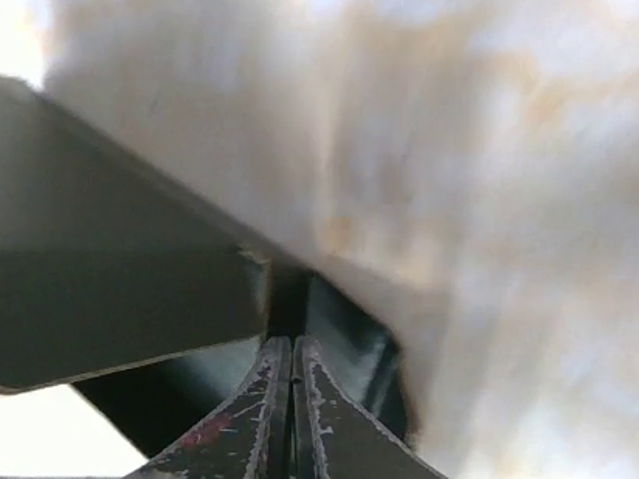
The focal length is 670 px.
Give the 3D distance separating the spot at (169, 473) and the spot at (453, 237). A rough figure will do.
approx. 0.09 m

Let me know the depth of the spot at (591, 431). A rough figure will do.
approx. 0.14 m

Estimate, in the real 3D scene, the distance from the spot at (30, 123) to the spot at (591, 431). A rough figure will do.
approx. 0.17 m

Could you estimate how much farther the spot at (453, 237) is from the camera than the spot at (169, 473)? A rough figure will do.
approx. 0.07 m

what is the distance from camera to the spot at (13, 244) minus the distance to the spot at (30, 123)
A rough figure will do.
approx. -0.07 m

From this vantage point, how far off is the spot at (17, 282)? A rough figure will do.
approx. 0.13 m

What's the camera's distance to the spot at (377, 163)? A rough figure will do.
approx. 0.16 m

